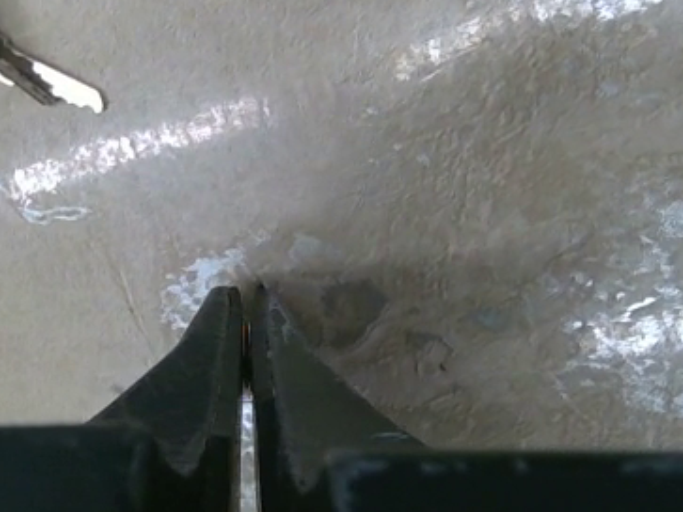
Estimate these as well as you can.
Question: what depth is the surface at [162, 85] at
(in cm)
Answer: 14.8

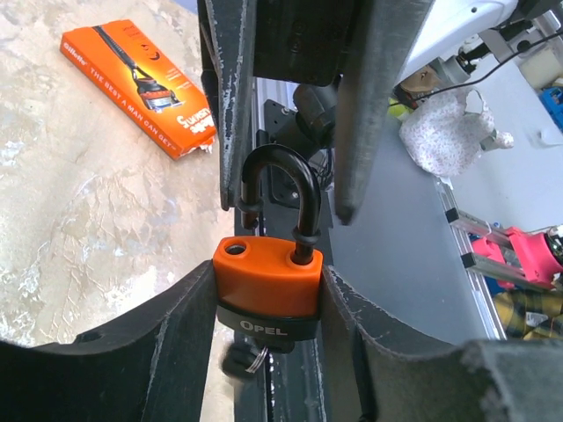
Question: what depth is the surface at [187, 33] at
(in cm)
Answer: 53.4

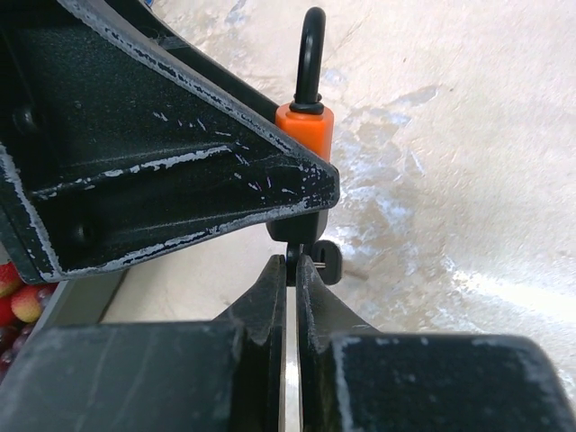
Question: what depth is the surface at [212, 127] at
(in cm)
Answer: 9.3

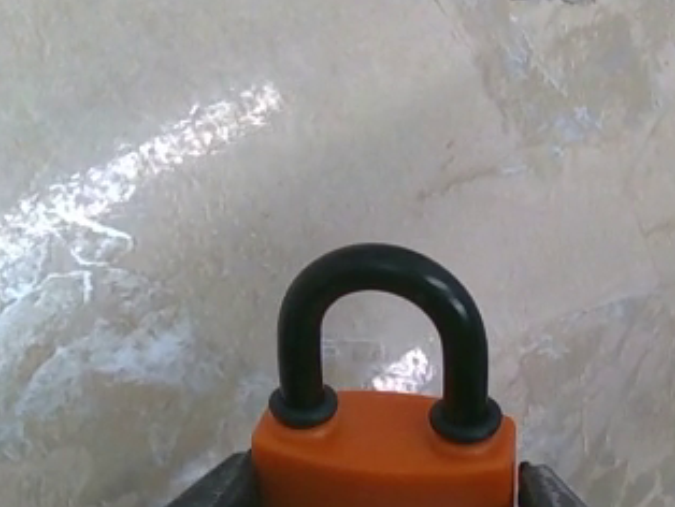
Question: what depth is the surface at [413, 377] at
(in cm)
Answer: 25.8

